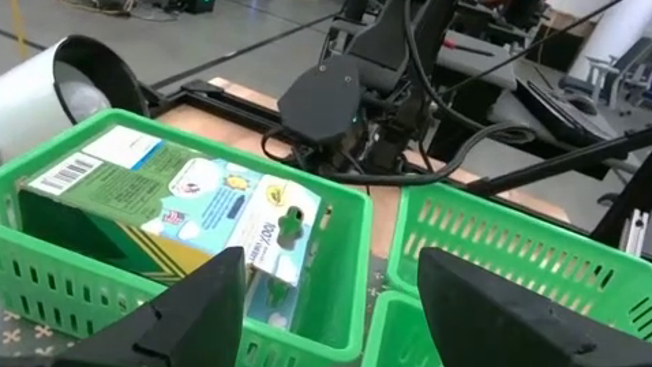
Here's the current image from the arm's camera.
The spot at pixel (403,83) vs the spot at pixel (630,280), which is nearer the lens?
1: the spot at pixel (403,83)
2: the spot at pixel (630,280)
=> 2
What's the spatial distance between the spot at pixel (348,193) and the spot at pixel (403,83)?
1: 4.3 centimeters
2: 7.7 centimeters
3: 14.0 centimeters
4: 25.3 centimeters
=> 4
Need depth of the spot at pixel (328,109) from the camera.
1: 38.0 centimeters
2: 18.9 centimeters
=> 1
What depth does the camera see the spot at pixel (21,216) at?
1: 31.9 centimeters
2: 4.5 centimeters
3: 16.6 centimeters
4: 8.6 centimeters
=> 3
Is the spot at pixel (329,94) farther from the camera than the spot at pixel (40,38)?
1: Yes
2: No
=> 2
